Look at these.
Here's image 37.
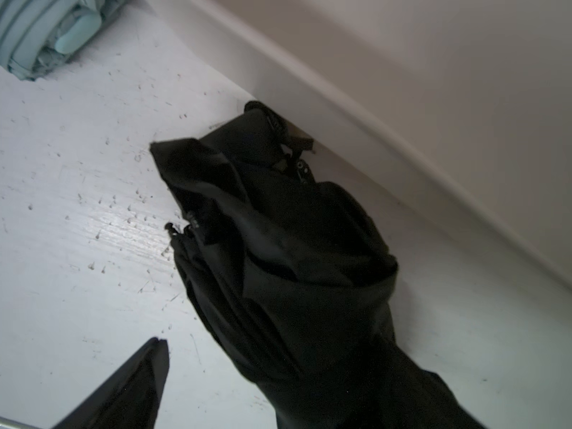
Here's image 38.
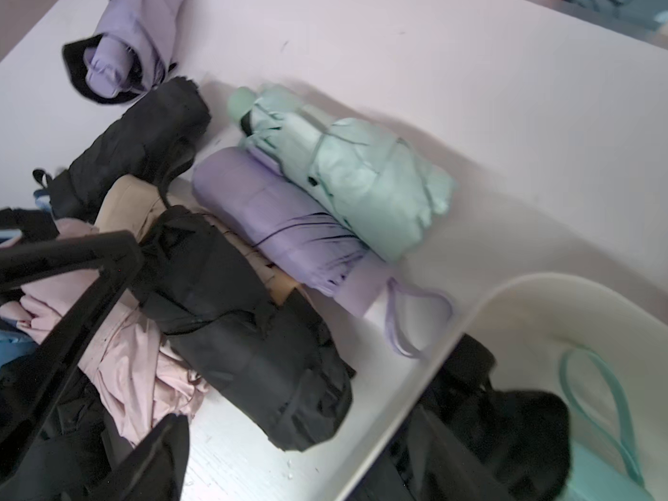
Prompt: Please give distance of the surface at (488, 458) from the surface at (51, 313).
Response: Somewhere around 27.1 cm.

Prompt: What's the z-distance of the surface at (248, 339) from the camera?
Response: Roughly 18.0 cm.

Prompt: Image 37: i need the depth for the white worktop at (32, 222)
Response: Around 11.9 cm.

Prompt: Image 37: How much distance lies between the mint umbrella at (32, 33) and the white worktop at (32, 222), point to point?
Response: I get 8.8 cm.

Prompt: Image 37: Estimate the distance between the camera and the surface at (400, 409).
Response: I'd say 7.4 cm.

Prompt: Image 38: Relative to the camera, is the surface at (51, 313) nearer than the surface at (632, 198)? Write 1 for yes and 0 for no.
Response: 1

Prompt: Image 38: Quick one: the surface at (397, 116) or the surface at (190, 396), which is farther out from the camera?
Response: That's the surface at (397, 116).

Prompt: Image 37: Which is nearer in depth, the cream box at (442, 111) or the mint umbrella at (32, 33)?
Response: Pretty sure it's the mint umbrella.

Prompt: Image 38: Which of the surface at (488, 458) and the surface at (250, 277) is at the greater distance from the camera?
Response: It's the surface at (250, 277).

